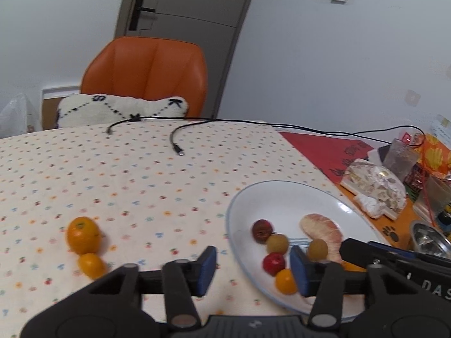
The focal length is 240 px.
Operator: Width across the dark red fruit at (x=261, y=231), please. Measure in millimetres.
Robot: The dark red fruit at (x=261, y=231): about 23 millimetres.
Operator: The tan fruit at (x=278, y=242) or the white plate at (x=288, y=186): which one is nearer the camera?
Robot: The tan fruit, it seems.
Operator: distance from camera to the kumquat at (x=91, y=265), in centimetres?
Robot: It's about 16.9 centimetres away.
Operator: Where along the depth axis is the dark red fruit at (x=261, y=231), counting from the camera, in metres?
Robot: About 0.262 metres from the camera.
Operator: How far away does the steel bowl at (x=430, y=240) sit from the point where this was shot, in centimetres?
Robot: It's about 35.3 centimetres away.
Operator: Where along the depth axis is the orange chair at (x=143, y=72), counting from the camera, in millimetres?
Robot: The orange chair at (x=143, y=72) sits about 728 millimetres away.
